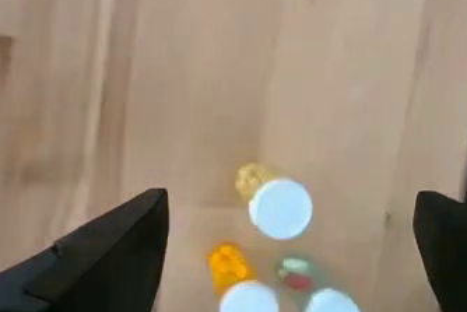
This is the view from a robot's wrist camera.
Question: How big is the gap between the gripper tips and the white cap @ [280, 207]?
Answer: It measures 9.3 cm.

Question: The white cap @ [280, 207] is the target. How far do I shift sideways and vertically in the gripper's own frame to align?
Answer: Go 0.1 cm left and 4.4 cm down.

